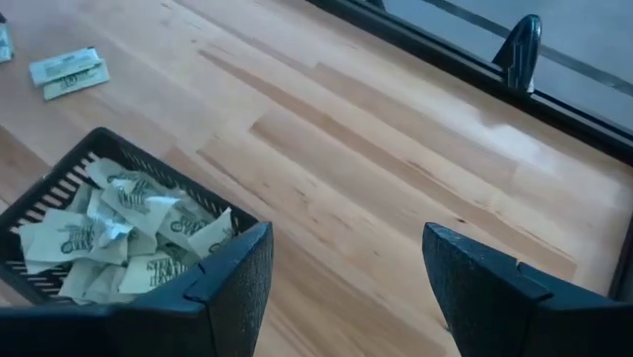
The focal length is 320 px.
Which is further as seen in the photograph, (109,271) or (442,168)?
(442,168)

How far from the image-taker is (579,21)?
1.655m

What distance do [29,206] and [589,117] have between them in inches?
18.59

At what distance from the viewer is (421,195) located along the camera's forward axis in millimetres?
287

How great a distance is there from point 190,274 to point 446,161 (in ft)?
0.911

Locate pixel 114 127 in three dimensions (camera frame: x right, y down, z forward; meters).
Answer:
(-0.196, -0.050, 0.316)

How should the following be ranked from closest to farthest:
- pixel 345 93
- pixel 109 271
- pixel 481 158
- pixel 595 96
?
pixel 109 271, pixel 481 158, pixel 345 93, pixel 595 96

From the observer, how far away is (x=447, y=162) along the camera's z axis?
301 mm

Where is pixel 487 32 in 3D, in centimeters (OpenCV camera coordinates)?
(82.7, -70.4, 153.4)

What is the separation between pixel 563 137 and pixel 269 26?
1.100 ft

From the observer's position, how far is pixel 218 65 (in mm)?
350

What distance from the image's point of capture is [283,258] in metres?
0.263

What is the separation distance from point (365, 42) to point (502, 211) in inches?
9.04

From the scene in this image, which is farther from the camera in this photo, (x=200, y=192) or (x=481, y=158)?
(x=481, y=158)

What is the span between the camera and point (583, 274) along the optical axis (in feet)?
0.841

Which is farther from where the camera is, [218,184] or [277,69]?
[277,69]

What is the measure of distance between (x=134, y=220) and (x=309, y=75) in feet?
0.721

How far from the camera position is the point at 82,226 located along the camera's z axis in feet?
0.737

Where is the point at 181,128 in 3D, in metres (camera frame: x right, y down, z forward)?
(-0.131, -0.048, 0.316)

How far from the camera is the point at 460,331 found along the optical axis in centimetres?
8.3

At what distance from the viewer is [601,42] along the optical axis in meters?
1.587

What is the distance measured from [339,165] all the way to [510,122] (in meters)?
0.181

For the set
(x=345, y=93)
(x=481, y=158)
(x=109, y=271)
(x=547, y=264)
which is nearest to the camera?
(x=109, y=271)
